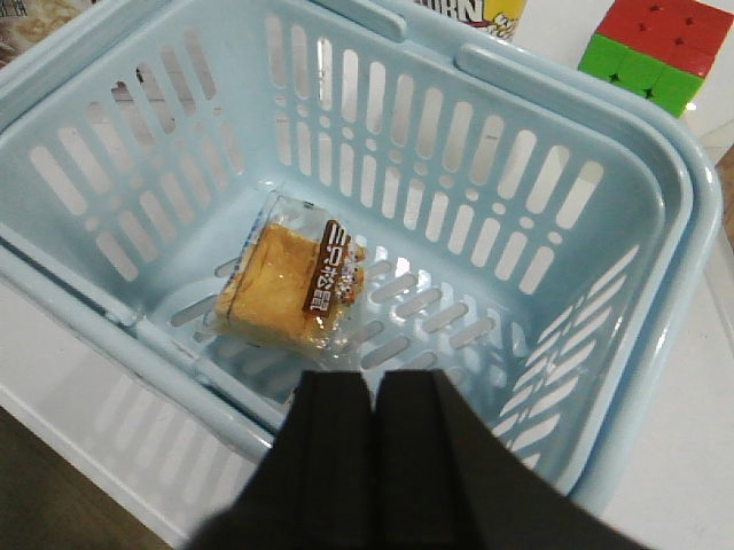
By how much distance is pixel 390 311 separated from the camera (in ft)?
1.343

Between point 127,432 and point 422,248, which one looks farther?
point 422,248

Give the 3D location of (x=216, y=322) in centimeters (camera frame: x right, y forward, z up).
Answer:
(-9.6, 36.9, -4.0)

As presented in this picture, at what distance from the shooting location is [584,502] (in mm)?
178

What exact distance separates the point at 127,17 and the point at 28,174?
98mm

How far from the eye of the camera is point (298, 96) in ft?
1.258

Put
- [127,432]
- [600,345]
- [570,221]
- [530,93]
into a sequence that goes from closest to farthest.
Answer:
[600,345] < [530,93] < [570,221] < [127,432]

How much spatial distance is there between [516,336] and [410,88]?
188 mm

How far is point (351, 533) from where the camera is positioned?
0.070 metres

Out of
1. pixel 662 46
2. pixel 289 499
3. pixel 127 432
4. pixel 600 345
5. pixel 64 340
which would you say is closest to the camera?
pixel 289 499

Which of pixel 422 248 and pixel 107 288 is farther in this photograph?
pixel 422 248

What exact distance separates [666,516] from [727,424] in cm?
7.9

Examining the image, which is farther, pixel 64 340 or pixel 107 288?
pixel 64 340

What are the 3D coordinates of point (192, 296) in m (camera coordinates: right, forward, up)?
(-0.124, 0.412, -0.025)

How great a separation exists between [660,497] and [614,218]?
188 millimetres

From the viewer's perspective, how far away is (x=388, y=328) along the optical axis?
403 mm

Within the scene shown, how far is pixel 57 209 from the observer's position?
31.0 centimetres

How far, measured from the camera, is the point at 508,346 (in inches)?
15.61

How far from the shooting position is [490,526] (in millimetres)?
67

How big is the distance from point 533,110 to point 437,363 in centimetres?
18.3

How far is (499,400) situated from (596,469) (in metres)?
0.196

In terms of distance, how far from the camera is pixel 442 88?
0.310 meters

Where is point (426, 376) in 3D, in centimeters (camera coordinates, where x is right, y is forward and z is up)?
(1.2, 10.8, -2.2)
